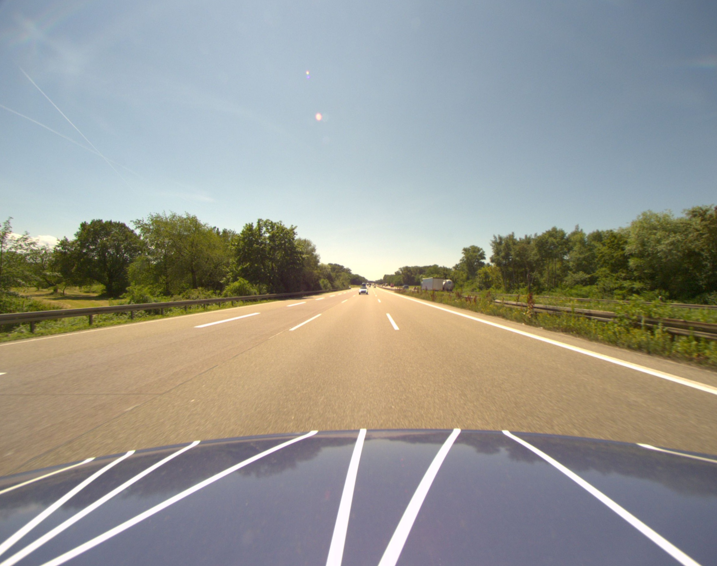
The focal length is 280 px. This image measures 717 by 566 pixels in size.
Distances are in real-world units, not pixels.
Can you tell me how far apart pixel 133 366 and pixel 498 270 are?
7887 centimetres

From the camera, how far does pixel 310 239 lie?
6036 cm

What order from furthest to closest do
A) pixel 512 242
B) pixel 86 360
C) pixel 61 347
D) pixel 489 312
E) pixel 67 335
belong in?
pixel 512 242 → pixel 489 312 → pixel 67 335 → pixel 61 347 → pixel 86 360

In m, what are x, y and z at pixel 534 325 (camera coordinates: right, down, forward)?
(6.88, 1.66, 10.64)

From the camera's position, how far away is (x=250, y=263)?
39.5m

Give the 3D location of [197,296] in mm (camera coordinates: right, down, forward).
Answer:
(-13596, 1135, 23680)

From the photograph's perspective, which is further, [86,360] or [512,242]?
[512,242]

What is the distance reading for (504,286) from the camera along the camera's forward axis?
2434 inches

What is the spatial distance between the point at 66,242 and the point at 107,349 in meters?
83.7

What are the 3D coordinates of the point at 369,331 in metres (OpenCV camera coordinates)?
(0.39, 1.79, 10.04)

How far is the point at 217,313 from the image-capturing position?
17887mm

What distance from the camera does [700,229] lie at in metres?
25.7

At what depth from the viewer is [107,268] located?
225ft

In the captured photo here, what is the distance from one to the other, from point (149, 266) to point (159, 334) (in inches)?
2062

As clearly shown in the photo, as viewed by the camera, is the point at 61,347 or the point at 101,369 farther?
the point at 61,347

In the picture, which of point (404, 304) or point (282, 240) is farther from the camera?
point (282, 240)

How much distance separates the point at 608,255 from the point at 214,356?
4458 cm

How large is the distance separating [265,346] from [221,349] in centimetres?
111

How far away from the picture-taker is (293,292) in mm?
44208

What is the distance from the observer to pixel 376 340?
27.8 feet

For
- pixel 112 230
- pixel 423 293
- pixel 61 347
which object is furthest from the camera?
pixel 112 230

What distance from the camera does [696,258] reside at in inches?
1057

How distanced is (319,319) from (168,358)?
7.78 metres
